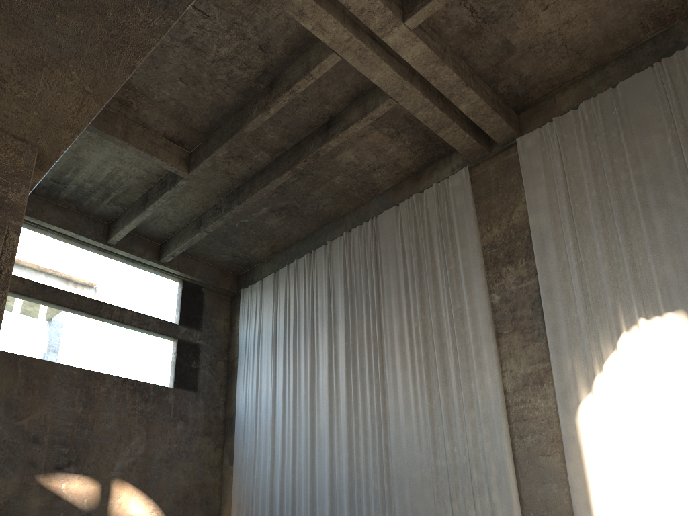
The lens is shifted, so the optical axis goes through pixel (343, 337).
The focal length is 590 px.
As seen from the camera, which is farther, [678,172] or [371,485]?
[371,485]

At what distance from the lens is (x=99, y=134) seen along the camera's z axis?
11094 mm

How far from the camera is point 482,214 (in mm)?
11637

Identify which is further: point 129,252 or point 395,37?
point 129,252

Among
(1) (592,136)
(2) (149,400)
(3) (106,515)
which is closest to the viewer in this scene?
(1) (592,136)

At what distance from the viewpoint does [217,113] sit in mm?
11416

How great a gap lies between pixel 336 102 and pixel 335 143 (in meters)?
0.74

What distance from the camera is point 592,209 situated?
976 cm

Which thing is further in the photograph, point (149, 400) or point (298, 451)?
point (149, 400)

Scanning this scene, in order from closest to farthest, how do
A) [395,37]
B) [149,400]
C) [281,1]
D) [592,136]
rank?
[281,1] → [395,37] → [592,136] → [149,400]

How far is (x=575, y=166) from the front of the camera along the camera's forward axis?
10258 mm

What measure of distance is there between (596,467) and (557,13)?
7.21 metres

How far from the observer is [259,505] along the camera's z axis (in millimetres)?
13935

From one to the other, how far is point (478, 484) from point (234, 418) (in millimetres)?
7818

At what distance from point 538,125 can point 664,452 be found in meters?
6.45

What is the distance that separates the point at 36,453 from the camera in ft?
40.8

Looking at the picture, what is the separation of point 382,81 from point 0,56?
25.2 feet

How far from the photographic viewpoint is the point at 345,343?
520 inches

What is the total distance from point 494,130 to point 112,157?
310 inches

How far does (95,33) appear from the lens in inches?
130

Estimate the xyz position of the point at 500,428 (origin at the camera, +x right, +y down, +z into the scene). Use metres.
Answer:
(2.65, 1.53, 9.96)

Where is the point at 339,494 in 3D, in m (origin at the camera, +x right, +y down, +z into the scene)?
(-0.09, 3.23, 12.18)

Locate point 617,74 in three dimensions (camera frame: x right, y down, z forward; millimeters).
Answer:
(4779, -4602, 10307)
